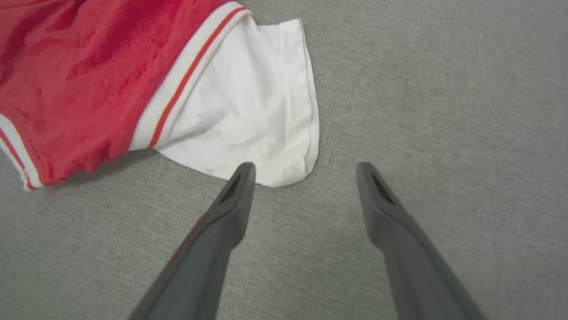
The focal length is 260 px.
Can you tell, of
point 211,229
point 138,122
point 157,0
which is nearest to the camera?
point 211,229

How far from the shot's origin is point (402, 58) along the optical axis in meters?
0.19

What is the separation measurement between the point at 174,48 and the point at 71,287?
17.1 cm

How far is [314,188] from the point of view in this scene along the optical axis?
163 millimetres

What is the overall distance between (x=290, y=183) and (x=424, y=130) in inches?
3.90

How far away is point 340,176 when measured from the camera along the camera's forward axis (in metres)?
0.16

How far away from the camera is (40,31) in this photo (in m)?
0.21

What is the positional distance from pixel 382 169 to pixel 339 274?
7.1cm

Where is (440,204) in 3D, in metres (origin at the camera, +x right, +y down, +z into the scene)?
(0.099, 0.028, 0.154)

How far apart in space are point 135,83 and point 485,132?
9.98 inches

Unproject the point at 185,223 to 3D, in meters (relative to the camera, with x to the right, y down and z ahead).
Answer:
(-0.063, 0.040, 0.166)

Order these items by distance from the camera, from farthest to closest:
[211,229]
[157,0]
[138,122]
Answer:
1. [157,0]
2. [138,122]
3. [211,229]

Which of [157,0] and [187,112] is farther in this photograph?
[157,0]

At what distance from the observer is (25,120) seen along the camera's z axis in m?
0.19

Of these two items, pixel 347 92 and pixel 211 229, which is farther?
pixel 347 92

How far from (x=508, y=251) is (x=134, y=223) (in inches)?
9.30

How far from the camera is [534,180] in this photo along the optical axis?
0.15m

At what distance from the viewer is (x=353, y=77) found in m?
0.18

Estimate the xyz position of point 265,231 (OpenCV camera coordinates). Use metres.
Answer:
(-0.011, 0.044, 0.160)

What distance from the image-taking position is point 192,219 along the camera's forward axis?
16.6cm

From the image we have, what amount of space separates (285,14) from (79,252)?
0.755 feet

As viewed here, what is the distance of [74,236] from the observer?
0.572 feet
